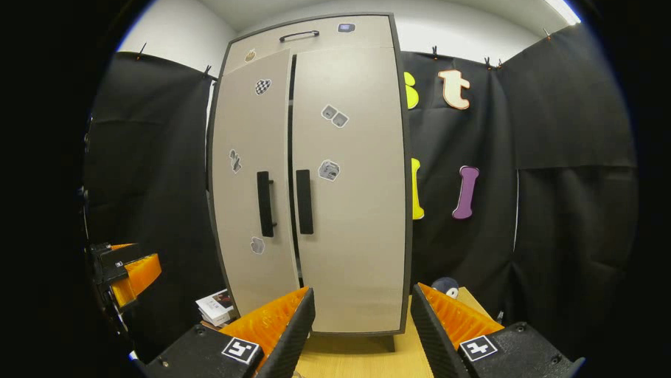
Depth estimate for the point at 297,124, please.
A. 217.3 cm
B. 102.2 cm
C. 22.6 cm
D. 48.1 cm
-> D
Quick one: the point at 356,211 or the point at 492,201, which is farther out from the camera?
A. the point at 356,211
B. the point at 492,201
-> B
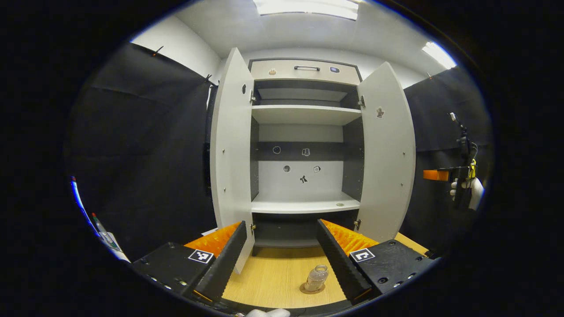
Depth estimate for the point at 309,160, please.
A. 76.7 cm
B. 35.0 cm
C. 15.9 cm
D. 7.3 cm
-> A
Quick one: the point at 391,97 or the white cabinet at 304,131, which is farther out from the camera?
A. the point at 391,97
B. the white cabinet at 304,131
-> B
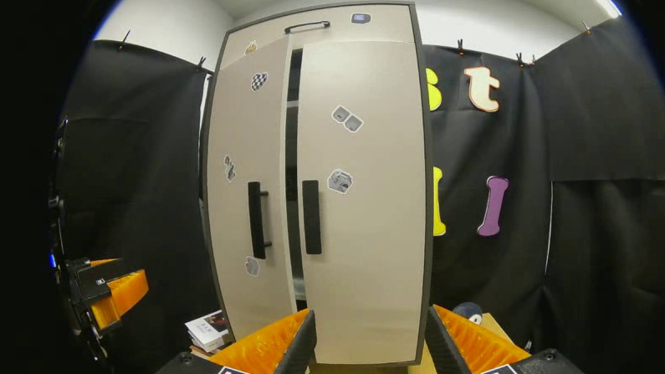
Depth estimate for the point at 223,120, please.
A. 170.0 cm
B. 98.0 cm
C. 32.5 cm
D. 56.4 cm
-> D
Quick one: the point at 466,100 or the point at 451,321, which is farther out from the camera?
A. the point at 466,100
B. the point at 451,321
-> A
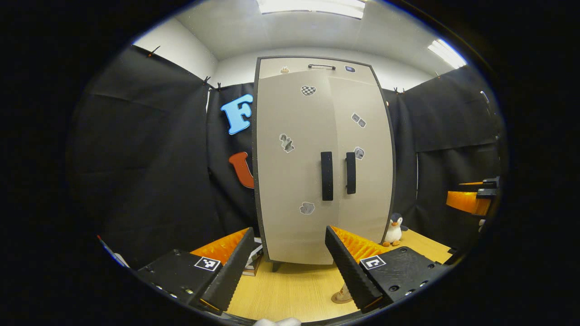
Depth estimate for the penguin plush at 393,230, please.
A. 220.1 cm
B. 57.3 cm
C. 140.5 cm
D. 89.7 cm
-> B
Quick one: the beige two-door cabinet at 294,172 or the point at 356,254, which is farther out from the camera?
A. the beige two-door cabinet at 294,172
B. the point at 356,254
-> A
